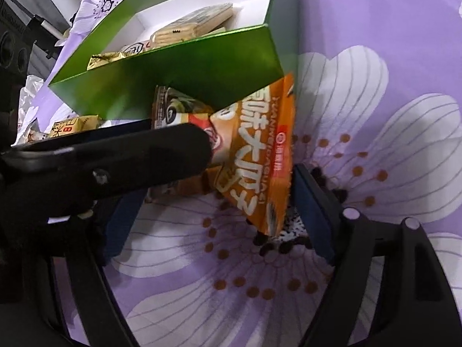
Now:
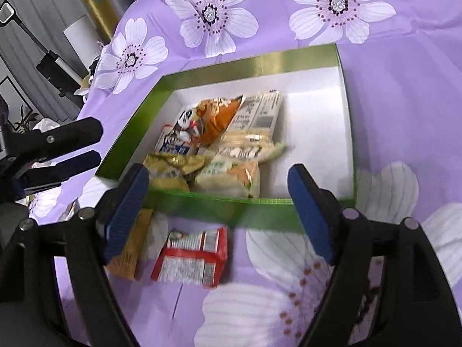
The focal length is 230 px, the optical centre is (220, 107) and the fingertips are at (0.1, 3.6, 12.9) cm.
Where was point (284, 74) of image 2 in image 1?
out of view
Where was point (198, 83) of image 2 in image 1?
[155, 1]
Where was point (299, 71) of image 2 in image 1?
out of view
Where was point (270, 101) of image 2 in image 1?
[217, 7]
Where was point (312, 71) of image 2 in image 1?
out of view
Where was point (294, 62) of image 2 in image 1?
out of view
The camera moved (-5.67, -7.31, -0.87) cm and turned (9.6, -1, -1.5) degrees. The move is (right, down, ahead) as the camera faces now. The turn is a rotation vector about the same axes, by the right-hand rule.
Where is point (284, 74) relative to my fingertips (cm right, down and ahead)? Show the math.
Same point in image 1: out of view, so can't triangulate
Depth by eye ≈ 29.7 cm
Right of the camera ≈ 8.5 cm
Down from the camera ≈ -4.4 cm
Offset = (right, down, depth) - fingertips = (8.5, -4.4, 29.7) - (0.1, 3.6, 12.9) = (8.4, -8.0, 16.8) cm
If I closed now, would that point be between the fingertips? no
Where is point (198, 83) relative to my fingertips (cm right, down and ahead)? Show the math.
Same point in image 1: (155, 1)
Lens distortion: too large to triangulate
Depth by eye ≈ 35.4 cm
Right of the camera ≈ -3.5 cm
Down from the camera ≈ -3.8 cm
Offset = (right, down, depth) - fingertips = (-3.5, -3.8, 35.4) - (0.1, 3.6, 12.9) = (-3.6, -7.4, 22.5) cm
If I closed now, would that point be between the fingertips? no
